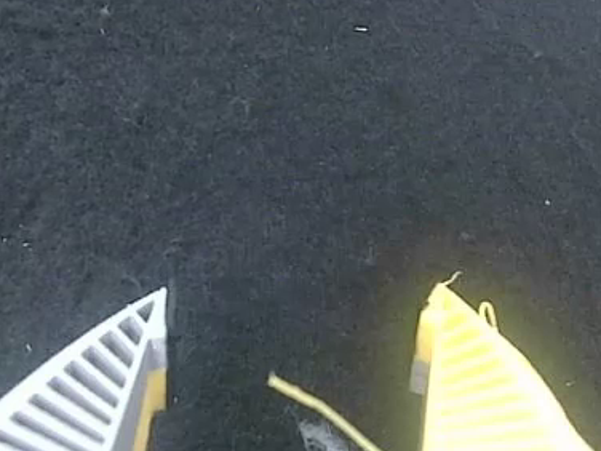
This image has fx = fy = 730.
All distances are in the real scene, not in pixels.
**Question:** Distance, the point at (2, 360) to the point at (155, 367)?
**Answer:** I'd say 4.6 centimetres.

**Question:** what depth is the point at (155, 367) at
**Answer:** Close to 12.3 centimetres.

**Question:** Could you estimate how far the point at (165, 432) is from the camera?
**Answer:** I'd say 16.3 centimetres.

